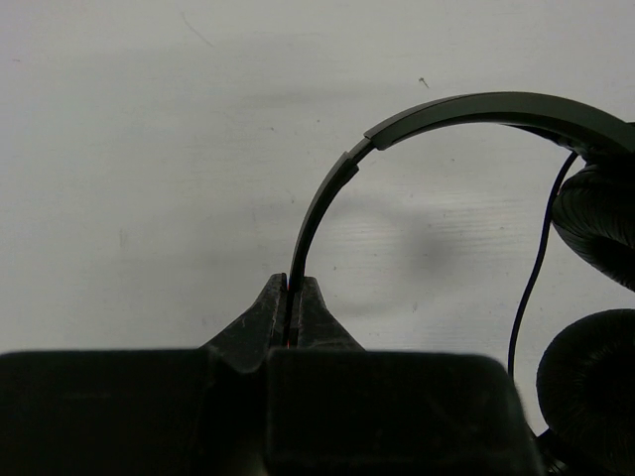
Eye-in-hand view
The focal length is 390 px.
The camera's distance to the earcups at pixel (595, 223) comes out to 13 centimeters.
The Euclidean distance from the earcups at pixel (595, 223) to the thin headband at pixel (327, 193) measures 9 centimeters.
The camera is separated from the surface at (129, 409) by 3 centimeters.
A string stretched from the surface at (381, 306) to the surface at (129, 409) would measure 29 centimeters.
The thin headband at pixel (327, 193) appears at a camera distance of 12 centimeters.
